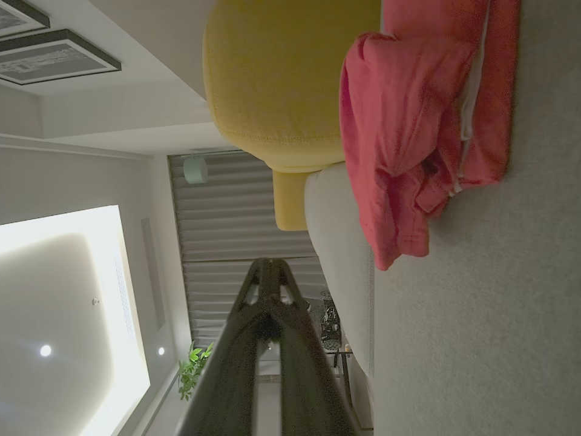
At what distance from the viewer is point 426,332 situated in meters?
0.231

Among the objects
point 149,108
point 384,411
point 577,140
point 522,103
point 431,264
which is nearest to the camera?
point 577,140

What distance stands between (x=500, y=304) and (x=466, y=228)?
0.147 feet

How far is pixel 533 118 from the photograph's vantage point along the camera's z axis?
0.449 feet

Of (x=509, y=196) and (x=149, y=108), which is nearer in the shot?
(x=509, y=196)

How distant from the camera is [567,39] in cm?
12.0

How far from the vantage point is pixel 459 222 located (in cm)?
18.5

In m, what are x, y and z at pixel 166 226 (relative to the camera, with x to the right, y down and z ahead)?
(-1.453, 0.094, 3.392)

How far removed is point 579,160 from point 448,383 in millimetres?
164

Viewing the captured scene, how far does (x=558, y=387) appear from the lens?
0.133 m

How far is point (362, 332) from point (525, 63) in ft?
1.042

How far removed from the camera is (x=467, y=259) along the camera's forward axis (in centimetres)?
18.1

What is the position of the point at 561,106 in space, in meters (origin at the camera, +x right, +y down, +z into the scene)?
(0.107, -0.044, 0.125)

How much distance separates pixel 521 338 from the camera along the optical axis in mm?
149

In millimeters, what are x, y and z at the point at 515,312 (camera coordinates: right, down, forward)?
(113, 48, 152)

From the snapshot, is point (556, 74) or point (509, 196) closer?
point (556, 74)

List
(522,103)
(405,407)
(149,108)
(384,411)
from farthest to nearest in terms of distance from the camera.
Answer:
1. (149,108)
2. (384,411)
3. (405,407)
4. (522,103)

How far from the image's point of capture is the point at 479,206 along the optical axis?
0.557ft

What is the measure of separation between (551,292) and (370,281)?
0.219 metres

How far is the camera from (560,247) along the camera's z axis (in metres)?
0.130

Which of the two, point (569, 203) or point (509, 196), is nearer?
point (569, 203)
